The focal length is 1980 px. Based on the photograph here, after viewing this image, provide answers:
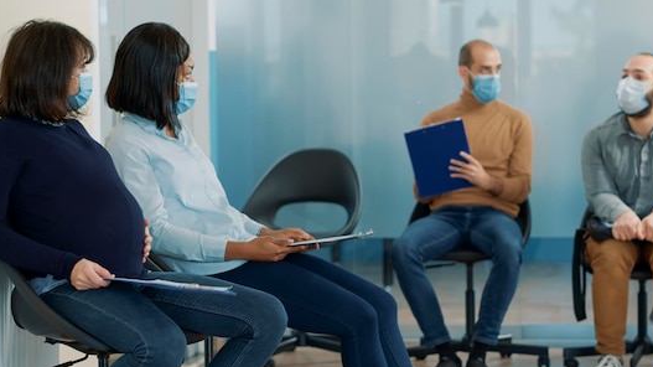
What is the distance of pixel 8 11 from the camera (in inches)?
218

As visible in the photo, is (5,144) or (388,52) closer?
(5,144)

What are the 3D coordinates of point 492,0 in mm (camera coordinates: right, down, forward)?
(787, -866, 9349)

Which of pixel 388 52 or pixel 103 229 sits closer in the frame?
pixel 103 229

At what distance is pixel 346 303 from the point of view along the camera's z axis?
544 cm

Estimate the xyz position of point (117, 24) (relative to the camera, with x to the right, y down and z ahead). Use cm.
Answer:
(-81, -62, 764)

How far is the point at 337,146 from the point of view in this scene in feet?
31.3

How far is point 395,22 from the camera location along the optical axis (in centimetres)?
944

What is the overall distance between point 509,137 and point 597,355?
42.5 inches

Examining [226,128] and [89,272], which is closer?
[89,272]

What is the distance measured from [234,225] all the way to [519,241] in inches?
95.5

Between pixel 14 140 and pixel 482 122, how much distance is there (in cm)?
404

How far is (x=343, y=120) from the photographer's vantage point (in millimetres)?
9521

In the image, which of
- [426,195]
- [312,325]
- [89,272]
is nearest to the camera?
[89,272]

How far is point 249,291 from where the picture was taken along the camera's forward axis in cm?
512

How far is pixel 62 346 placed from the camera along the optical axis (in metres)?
6.20

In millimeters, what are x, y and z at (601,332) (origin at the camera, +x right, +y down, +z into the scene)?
(1087, 590, 7802)

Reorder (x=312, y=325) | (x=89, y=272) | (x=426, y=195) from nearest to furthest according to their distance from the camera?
(x=89, y=272), (x=312, y=325), (x=426, y=195)

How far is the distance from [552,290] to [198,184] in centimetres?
394

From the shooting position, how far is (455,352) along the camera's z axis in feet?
25.8

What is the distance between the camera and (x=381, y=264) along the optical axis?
9.58 metres

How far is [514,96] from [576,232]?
4.38ft

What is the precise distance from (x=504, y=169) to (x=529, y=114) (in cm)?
93
